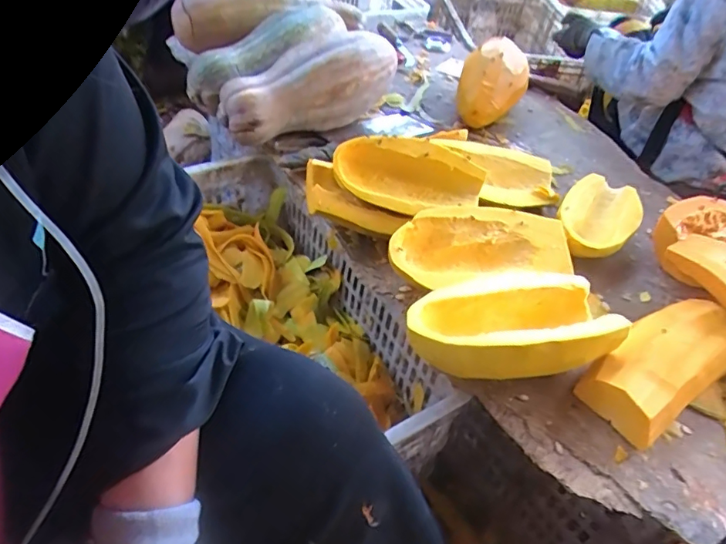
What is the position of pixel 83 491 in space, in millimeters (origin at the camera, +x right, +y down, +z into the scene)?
(-377, 296, 695)

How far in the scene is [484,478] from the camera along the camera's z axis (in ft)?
2.427

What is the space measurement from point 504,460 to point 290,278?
390 mm

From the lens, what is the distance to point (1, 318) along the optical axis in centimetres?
27.4

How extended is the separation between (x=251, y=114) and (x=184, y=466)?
1.831 feet

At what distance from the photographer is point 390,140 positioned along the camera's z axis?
2.101 feet

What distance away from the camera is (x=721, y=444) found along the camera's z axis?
1.724ft

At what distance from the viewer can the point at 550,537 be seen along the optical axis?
0.657 m

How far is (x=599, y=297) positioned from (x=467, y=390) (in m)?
0.238

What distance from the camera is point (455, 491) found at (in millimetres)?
774

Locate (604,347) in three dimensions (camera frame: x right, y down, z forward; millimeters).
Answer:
(242, 75, 516)

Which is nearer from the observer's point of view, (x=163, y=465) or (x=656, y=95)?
(x=163, y=465)

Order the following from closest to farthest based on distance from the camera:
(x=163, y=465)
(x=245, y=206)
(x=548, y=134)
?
(x=163, y=465), (x=245, y=206), (x=548, y=134)

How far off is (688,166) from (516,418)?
0.841 m

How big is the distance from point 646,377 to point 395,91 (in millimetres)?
670

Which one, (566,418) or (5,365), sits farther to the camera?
(566,418)

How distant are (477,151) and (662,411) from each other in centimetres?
45.3

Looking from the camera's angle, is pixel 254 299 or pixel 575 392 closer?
pixel 575 392

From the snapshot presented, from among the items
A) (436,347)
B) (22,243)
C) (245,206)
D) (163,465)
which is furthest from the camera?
(245,206)

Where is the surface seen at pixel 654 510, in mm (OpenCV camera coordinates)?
(260, 213, 459)

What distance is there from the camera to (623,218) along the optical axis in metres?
0.713

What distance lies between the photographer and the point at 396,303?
24.74 inches

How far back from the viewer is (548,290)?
0.559 m
